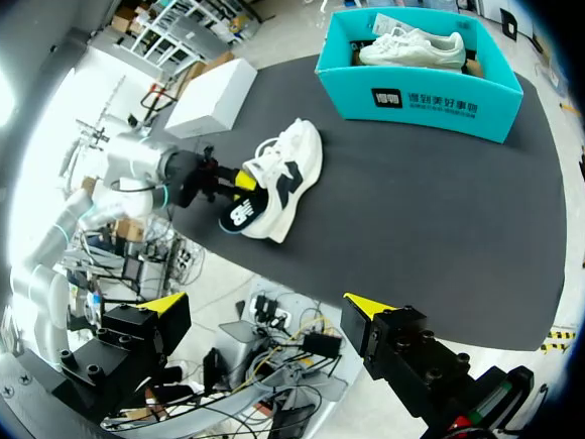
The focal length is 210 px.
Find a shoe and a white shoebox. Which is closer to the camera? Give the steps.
Shoe: pixel (286, 165), depth ≈ 41.9 cm
White shoebox: pixel (208, 107), depth ≈ 63.0 cm
Comparison: 41.9 < 63.0
Closer to the camera: shoe
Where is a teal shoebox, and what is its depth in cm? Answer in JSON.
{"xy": [404, 89], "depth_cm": 26.1}
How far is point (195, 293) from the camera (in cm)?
174.7
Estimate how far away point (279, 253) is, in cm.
46.7
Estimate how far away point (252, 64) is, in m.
2.209
